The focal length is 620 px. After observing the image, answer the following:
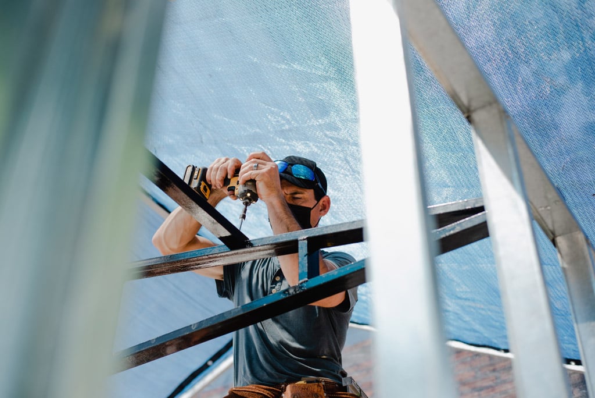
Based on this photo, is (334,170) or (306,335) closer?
(306,335)

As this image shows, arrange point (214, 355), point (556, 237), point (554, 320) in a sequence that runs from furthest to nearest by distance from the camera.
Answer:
1. point (214, 355)
2. point (556, 237)
3. point (554, 320)

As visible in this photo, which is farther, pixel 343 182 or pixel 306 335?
pixel 343 182

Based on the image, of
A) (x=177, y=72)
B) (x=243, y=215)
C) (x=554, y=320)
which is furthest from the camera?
(x=177, y=72)

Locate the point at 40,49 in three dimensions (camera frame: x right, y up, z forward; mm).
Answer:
(-199, 116, 482)

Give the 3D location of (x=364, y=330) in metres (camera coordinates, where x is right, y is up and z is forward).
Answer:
(0.38, -0.74, 3.48)

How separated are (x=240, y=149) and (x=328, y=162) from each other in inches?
13.4

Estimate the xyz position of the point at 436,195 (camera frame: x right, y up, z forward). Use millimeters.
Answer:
(450, 10, 2016)

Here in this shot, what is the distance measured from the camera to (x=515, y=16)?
58.5 inches

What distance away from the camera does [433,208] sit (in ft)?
4.58

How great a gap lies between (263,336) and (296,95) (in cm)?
73

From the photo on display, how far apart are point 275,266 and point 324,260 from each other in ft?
0.67

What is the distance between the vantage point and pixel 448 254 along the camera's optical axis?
2.24 m

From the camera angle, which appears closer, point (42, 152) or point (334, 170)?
point (42, 152)

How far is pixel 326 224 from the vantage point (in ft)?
7.74

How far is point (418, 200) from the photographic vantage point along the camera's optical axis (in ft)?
1.78

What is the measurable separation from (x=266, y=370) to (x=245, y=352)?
12 cm

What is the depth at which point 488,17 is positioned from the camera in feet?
4.88

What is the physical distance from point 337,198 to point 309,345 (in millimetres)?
641

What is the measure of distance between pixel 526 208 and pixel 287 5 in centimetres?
101

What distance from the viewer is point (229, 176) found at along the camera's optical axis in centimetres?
173

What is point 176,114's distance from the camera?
7.16 feet

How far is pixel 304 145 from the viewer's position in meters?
2.08
